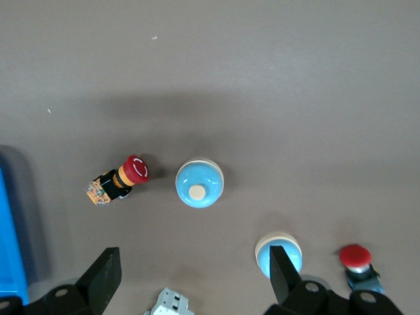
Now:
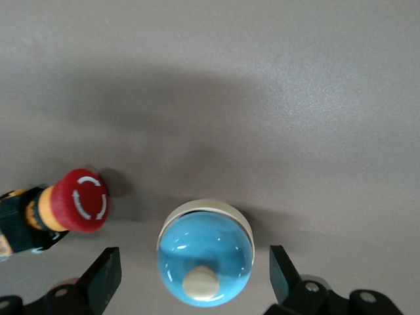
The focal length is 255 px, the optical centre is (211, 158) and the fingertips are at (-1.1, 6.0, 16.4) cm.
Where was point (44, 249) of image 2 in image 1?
[124, 195]
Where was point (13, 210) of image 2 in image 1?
[108, 180]
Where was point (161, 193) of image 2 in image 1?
[173, 160]
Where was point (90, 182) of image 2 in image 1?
[138, 161]
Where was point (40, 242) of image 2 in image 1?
[122, 193]
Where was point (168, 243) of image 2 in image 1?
[180, 179]
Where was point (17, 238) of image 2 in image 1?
[112, 192]
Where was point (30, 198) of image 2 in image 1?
[113, 173]
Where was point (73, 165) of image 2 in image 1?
[126, 155]
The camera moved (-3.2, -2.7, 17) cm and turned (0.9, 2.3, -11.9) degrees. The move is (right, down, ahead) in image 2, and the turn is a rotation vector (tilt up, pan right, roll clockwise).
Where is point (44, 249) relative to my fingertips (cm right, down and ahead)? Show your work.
Match in image 1: (124, 195)
Lens distortion: small
Corrected for the turn = (124, 195) rotated by (-0.9, -2.3, 11.9) degrees = (106, 180)
Parallax in y = 180 - 249 = -69 px
Pixels from centre = 180 - 158 = 22 px
Depth = (focal length × move down - pixels from centre × move ahead) / parallax = (255 × (-2.7) - 22 × 17) / (-69) = (-688.5 - 374) / (-69) = -1062.5 / (-69) = 15.4 cm
Right of the camera = (x - centre x) × depth / focal length = (44 - 211) × 15.4 / 255 = -10.1 cm
Down from the camera = (y - centre y) × depth / focal length = (249 - 158) × 15.4 / 255 = 5.5 cm
From the fingertips = (right, down, depth) - fingertips = (-10.1, 5.5, 15.4) - (-1.1, 6.0, 16.4) = (-9.0, -0.5, -1.0) cm
Is that point where the fingertips would close? no
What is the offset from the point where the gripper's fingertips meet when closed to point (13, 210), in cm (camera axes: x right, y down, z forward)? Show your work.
Match in image 1: (108, 180)
Lens distortion: small
Corrected for the turn = (108, 180) rotated by (-0.9, -2.3, 11.9) degrees = (93, 161)
Parallax in x = 93 - 13 = 80 px
Pixels from centre = 93 - 211 = -118 px
Depth = (focal length × move right - pixels from centre × move ahead) / parallax = (255 × (-3.2) - (-118) × 17) / 80 = (-816 - (-2006)) / 80 = 1190 / 80 = 14.9 cm
Right of the camera = (x - centre x) × depth / focal length = (13 - 211) × 14.9 / 255 = -11.6 cm
Down from the camera = (y - centre y) × depth / focal length = (210 - 158) × 14.9 / 255 = 3.0 cm
From the fingertips = (right, down, depth) - fingertips = (-11.6, 3.0, 14.9) - (-1.1, 6.0, 16.4) = (-10.5, -3.0, -1.5) cm
Is that point where the fingertips would close? no
